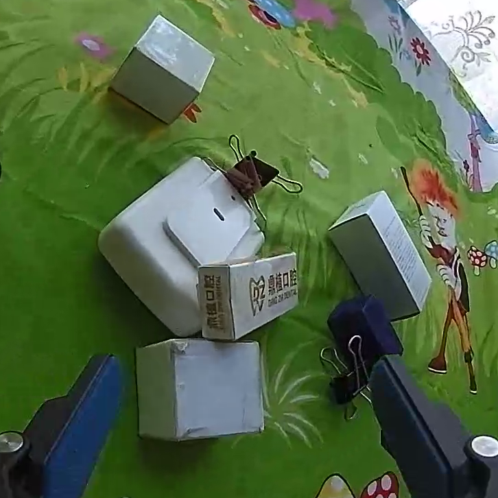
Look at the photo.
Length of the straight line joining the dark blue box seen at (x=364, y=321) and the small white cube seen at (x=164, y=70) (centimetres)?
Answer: 18.4
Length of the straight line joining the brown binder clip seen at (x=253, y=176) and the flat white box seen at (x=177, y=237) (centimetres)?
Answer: 6.5
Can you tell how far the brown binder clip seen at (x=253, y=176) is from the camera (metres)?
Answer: 0.227
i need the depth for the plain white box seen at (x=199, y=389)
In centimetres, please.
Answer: 15.7
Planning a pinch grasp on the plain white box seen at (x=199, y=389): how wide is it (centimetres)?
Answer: 5.5
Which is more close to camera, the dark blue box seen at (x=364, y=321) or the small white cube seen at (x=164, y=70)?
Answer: small white cube
